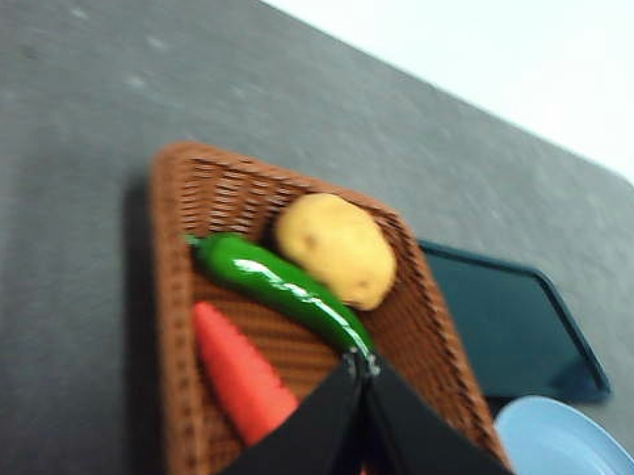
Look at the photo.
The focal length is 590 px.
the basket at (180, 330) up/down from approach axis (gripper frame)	Down: 5.6 centimetres
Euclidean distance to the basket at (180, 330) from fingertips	16.6 centimetres
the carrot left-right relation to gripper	Left
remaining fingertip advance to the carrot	15.4 centimetres
